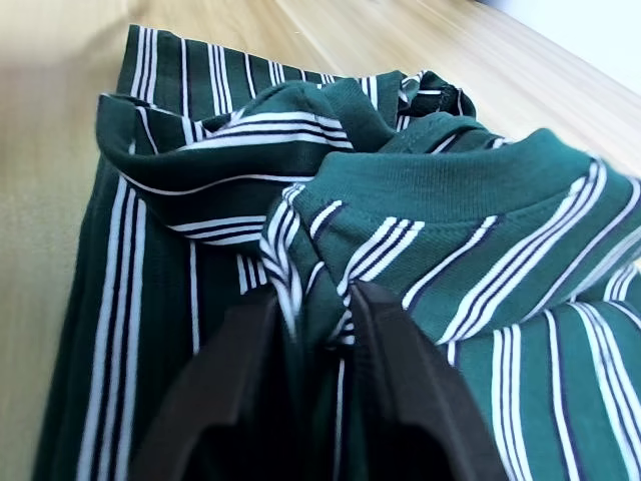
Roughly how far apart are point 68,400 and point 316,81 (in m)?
0.214

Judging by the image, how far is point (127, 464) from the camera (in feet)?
0.218

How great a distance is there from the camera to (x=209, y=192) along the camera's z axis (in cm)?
9.9

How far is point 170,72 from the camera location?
164 millimetres

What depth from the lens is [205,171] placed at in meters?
0.094

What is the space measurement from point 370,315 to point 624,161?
0.399 meters

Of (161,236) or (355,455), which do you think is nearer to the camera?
(355,455)

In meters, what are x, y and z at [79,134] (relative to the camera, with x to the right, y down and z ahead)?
(-0.099, -0.052, 0.125)

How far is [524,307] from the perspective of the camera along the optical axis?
4.55 inches

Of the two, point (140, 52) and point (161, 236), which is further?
point (140, 52)

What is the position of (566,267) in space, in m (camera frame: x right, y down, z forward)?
(0.092, 0.002, 0.114)

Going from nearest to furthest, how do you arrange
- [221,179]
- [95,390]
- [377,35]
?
[95,390] → [221,179] → [377,35]

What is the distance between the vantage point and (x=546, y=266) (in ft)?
0.365

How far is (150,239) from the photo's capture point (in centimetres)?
10.0

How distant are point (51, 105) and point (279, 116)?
10.9 cm

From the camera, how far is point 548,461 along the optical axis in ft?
0.311

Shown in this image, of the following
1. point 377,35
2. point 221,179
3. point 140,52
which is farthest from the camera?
point 377,35

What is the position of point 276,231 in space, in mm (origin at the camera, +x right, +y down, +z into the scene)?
(-15, -9, 101)

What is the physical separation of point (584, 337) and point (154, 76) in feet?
0.757

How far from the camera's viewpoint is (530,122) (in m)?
0.301

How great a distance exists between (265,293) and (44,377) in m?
0.057

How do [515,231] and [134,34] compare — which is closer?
[515,231]

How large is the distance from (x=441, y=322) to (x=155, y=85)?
174 mm
